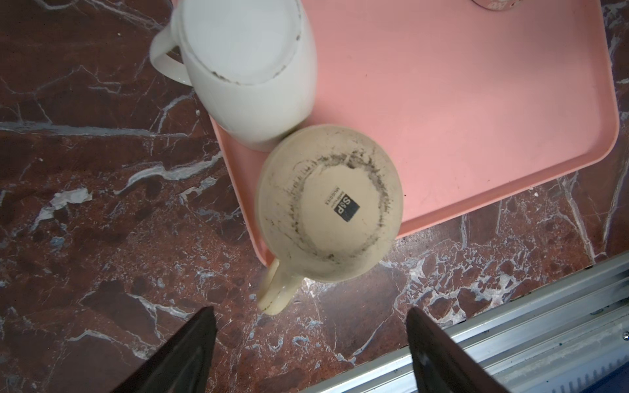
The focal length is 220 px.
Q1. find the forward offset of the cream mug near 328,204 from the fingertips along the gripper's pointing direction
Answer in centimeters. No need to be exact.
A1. 4

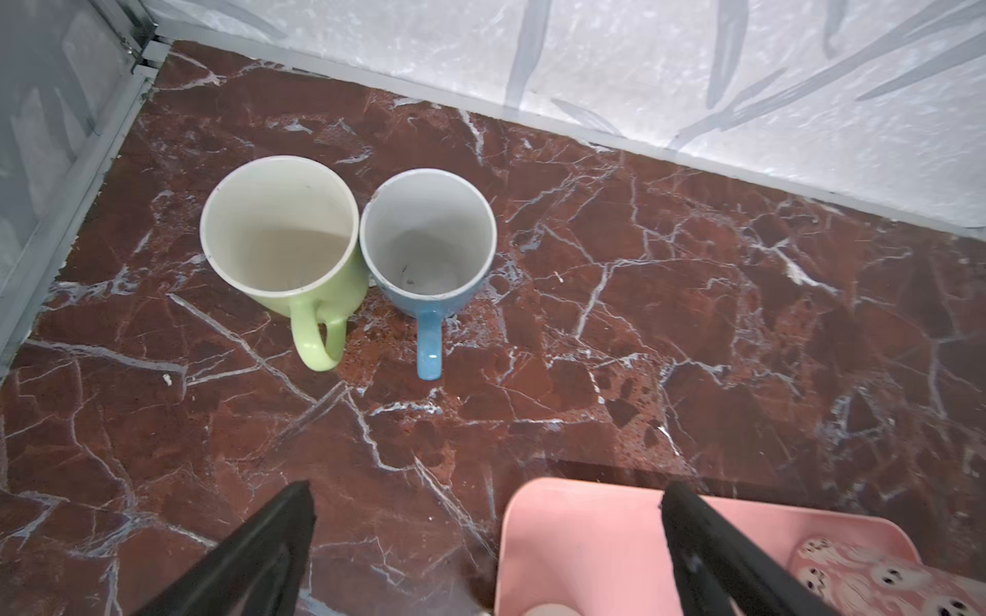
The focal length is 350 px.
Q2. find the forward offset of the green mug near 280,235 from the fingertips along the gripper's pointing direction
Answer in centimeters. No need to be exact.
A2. 18

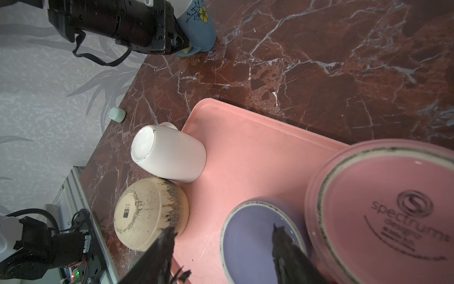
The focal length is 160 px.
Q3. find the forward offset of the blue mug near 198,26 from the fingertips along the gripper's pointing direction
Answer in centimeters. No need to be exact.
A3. 33

